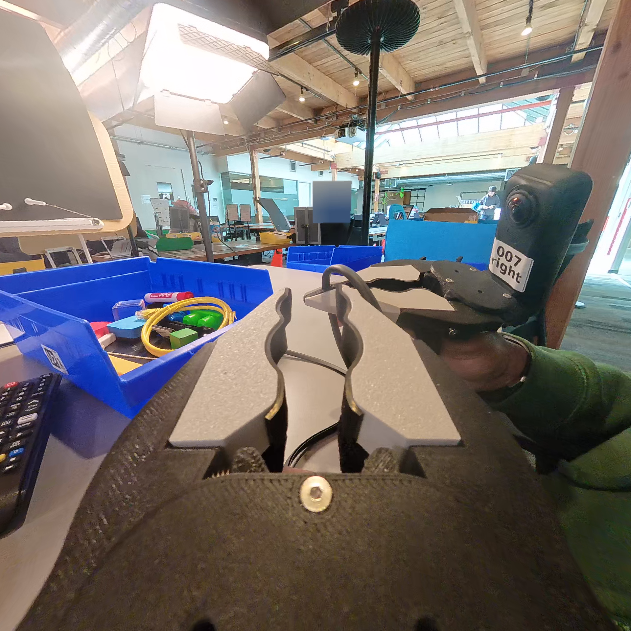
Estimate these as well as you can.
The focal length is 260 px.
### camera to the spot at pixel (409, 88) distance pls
4.981 meters.

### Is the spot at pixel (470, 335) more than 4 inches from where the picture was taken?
Yes.

